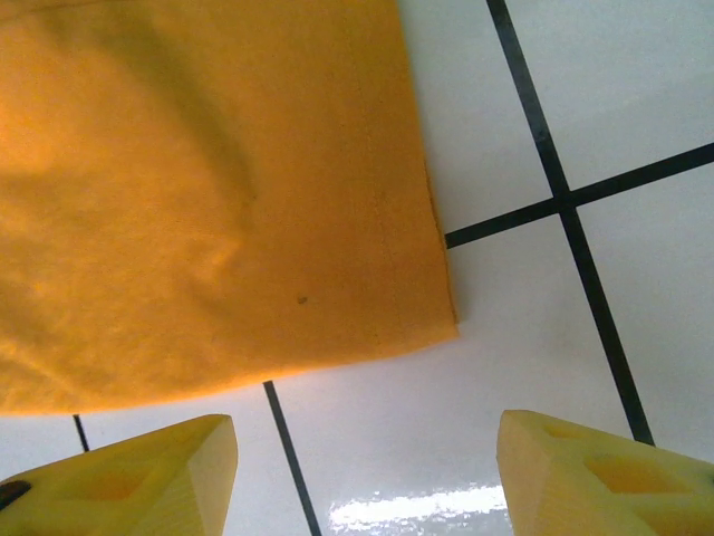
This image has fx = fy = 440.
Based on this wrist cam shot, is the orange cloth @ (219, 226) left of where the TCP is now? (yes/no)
yes
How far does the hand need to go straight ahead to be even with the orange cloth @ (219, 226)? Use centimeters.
approx. 6.5 cm
